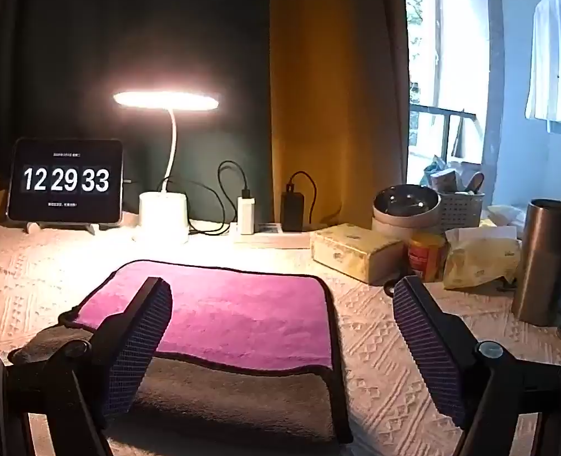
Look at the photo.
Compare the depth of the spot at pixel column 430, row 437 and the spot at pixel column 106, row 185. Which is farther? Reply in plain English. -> The spot at pixel column 106, row 185 is the farther one.
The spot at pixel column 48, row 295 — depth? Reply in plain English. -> 35.8 centimeters or so.
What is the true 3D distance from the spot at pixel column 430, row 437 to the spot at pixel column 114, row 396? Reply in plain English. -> roughly 24.6 centimeters
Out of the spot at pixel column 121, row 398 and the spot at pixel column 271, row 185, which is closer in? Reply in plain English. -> The spot at pixel column 121, row 398.
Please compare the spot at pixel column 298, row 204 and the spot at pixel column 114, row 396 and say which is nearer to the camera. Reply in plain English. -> Pretty sure it's the spot at pixel column 114, row 396.
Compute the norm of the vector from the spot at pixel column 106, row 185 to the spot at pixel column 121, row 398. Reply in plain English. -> Estimated: 62.5 centimeters.
